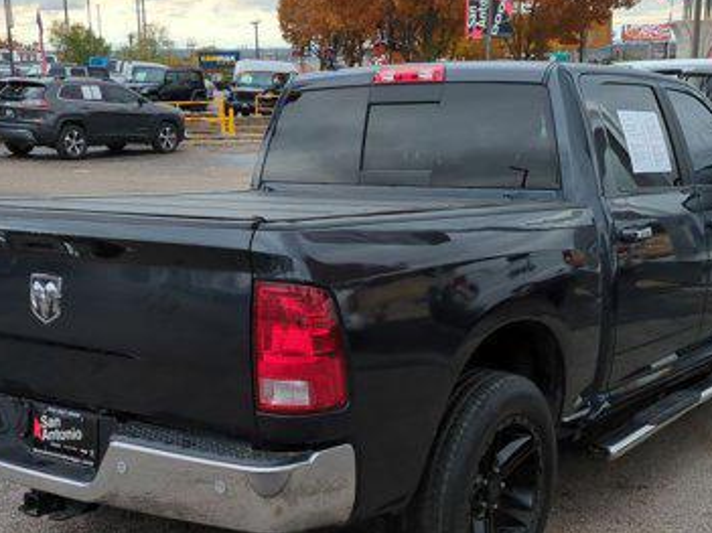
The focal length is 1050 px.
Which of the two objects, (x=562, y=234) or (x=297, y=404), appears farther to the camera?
(x=562, y=234)

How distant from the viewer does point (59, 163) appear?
21610 mm

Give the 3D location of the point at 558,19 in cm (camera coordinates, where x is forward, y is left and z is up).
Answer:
(4936, -938, 1140)

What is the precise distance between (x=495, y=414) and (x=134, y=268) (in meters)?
1.22

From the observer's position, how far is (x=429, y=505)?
3196mm

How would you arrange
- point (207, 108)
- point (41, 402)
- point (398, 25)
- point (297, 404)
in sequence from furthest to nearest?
point (398, 25), point (207, 108), point (41, 402), point (297, 404)

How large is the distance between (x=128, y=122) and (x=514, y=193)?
20644 millimetres

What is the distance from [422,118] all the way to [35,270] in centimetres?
191

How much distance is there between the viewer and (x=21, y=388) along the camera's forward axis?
3371mm

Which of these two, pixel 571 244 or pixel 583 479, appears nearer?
pixel 571 244

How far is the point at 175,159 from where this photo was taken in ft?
77.0

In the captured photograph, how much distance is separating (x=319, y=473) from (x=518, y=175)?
182 cm

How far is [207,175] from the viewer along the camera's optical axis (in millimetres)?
19727

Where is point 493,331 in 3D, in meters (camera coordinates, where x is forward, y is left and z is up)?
(3.44, -0.45, -0.21)

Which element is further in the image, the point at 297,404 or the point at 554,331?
the point at 554,331

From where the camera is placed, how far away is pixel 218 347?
287cm

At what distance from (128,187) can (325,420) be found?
14.7 meters

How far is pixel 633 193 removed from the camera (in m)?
4.36

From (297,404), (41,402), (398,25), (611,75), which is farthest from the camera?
(398,25)

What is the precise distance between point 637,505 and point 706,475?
0.55 meters

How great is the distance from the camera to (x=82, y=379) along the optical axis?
3.19 m

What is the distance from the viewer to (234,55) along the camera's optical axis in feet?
264

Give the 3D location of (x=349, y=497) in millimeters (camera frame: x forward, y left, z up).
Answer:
(2900, 17, -648)
